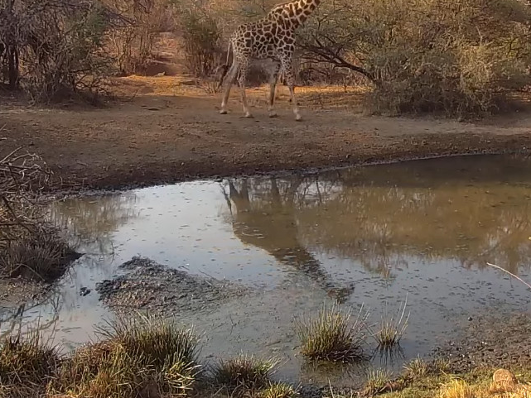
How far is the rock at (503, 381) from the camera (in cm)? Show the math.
Endpoints: (490, 383), (516, 383)
True size ≈ 17.1 cm
Size in pixels = 516 − 490 = 26 px
Focal length ≈ 730 px
Depth = focal length × true size ÷ size in pixels = 730 × 17.1 ÷ 26 = 480.1 cm
